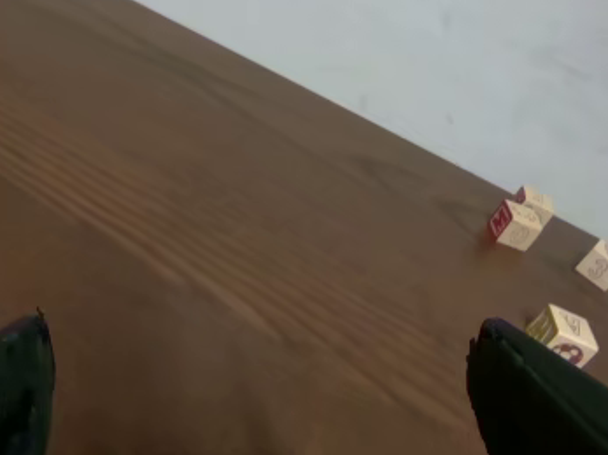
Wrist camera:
Euclidean distance, fingertips → the cube located at (x=561, y=329), in metres? Leave out the unit. Answer: 0.361
